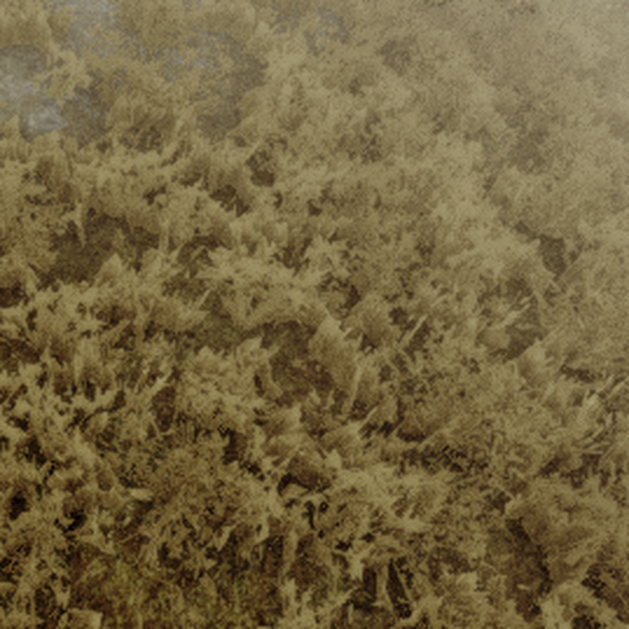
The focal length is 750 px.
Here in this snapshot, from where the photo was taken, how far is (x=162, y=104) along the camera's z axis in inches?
196

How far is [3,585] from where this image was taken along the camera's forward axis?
325cm

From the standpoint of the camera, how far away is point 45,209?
13.2ft

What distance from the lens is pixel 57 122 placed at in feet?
15.6

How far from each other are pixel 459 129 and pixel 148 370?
354 cm

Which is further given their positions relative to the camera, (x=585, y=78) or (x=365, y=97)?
(x=585, y=78)

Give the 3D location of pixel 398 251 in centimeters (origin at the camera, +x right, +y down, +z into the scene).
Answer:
(48, -41, 459)

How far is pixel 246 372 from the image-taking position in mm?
3964

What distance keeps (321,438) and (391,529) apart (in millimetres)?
558

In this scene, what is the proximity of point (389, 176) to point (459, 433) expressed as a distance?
1.69 meters

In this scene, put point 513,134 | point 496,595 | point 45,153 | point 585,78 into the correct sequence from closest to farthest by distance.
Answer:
point 496,595 → point 45,153 → point 513,134 → point 585,78

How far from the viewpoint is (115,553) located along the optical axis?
360 centimetres

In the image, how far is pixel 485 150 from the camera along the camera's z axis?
21.1 ft

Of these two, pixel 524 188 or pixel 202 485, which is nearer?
pixel 202 485

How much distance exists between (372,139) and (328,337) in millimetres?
2176

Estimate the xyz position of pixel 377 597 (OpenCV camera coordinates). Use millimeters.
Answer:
(268, 1310, 4077)

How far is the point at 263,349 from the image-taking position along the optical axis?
434 centimetres

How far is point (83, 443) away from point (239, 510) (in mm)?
784

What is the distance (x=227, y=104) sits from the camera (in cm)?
558

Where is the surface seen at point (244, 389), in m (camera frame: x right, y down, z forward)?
(-0.38, 0.35, 3.97)

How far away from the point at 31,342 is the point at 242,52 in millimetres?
3033

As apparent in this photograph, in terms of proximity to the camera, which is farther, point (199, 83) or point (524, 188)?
point (524, 188)

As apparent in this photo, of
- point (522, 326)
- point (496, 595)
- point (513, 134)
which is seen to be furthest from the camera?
point (513, 134)
